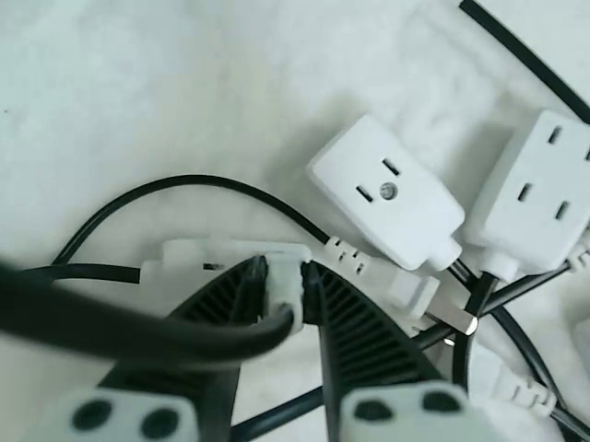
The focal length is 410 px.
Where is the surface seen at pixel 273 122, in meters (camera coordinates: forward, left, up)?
(0.153, 0.011, 0.036)

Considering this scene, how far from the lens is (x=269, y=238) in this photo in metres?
0.149

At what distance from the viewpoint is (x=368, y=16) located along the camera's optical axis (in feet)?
0.513

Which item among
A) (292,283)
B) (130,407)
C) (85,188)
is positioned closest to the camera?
(130,407)

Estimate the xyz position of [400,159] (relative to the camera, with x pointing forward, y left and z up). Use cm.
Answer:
(13.3, -3.1, 2.0)

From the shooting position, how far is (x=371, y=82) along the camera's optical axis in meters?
0.154

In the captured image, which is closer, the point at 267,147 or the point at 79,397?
the point at 79,397

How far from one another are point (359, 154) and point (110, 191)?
0.294 ft

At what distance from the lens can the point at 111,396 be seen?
0.249ft

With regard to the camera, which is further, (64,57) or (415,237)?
(64,57)

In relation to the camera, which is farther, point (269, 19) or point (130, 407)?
point (269, 19)

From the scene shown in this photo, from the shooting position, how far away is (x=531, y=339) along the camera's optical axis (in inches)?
5.86

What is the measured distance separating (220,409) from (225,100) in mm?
106

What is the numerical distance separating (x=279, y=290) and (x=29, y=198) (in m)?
0.098

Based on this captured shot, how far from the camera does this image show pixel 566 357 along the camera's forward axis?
14.9 cm

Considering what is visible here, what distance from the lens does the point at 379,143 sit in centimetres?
13.3

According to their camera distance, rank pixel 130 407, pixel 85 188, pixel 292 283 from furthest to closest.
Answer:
pixel 85 188
pixel 292 283
pixel 130 407

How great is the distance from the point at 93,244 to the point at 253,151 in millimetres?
66

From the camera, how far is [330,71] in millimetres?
154

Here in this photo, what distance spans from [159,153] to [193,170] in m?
0.014

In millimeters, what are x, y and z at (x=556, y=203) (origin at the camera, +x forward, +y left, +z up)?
(129, -78, 5)

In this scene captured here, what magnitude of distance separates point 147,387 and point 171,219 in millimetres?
78

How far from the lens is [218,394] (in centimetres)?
8.7
